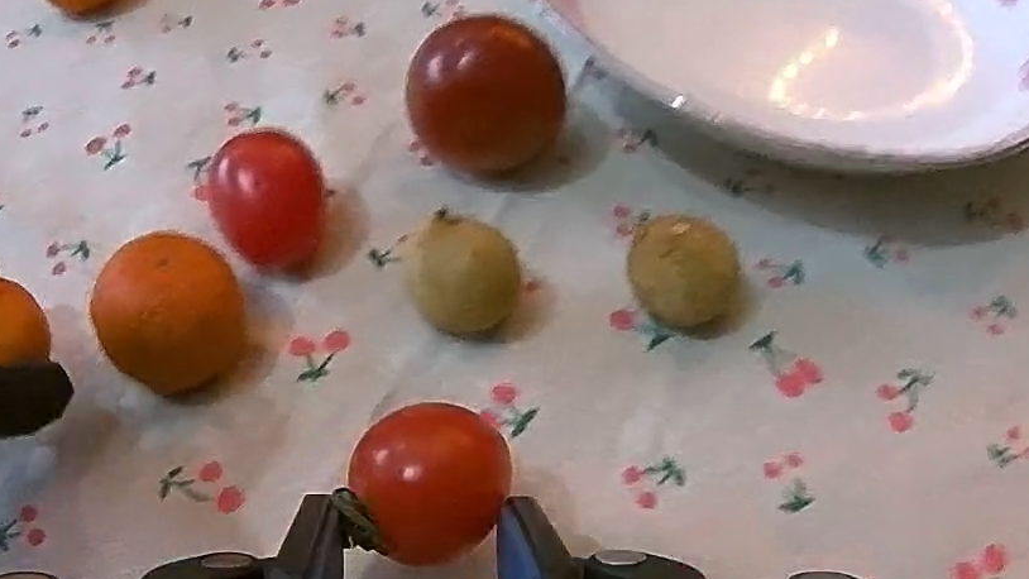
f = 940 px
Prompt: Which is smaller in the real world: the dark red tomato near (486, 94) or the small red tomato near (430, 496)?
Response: The small red tomato.

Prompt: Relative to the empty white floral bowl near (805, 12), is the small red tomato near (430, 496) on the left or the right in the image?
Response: Left.

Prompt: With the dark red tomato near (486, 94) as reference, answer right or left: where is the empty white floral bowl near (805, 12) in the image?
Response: Right.

